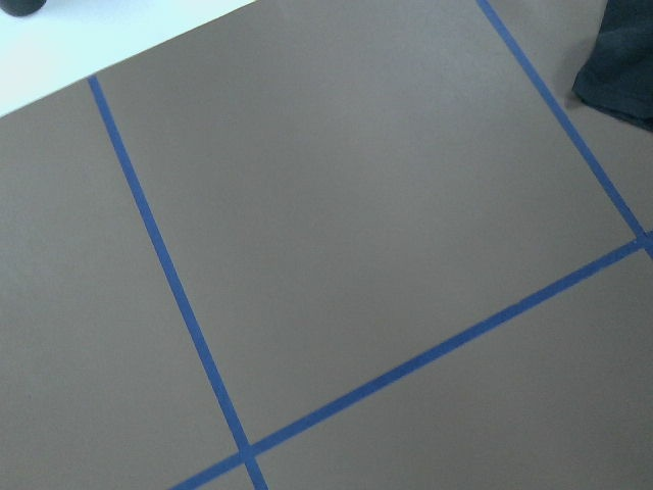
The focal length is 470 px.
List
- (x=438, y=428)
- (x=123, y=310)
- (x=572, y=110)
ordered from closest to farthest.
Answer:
(x=438, y=428) → (x=123, y=310) → (x=572, y=110)

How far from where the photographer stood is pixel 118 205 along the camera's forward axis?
1.500 feet

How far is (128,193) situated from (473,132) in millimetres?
342

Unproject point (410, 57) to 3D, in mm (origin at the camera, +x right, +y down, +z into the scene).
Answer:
(86, -194, 486)

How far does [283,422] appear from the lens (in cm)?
40.7

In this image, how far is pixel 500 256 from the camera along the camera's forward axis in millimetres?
433

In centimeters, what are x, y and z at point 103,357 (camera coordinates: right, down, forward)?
(-20.0, 9.8, 42.4)

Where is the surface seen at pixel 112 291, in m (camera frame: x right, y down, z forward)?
(-0.197, 0.040, 0.438)

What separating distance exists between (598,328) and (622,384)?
0.050 metres

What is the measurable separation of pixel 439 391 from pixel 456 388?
15 millimetres

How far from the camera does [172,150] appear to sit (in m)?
0.470

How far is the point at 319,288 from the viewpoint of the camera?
0.432m

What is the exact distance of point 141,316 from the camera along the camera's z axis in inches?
16.98

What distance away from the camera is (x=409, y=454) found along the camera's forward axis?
0.398 meters

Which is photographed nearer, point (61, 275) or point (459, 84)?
point (61, 275)

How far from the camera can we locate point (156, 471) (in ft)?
1.317

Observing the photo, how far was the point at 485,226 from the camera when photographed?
441mm

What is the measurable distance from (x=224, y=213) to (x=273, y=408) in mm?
184

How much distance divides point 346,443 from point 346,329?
0.313ft

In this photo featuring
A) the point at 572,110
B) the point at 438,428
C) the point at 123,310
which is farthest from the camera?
the point at 572,110

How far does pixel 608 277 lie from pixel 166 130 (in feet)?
1.445

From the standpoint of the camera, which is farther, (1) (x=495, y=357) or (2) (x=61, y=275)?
(2) (x=61, y=275)

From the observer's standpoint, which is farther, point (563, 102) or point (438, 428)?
point (563, 102)
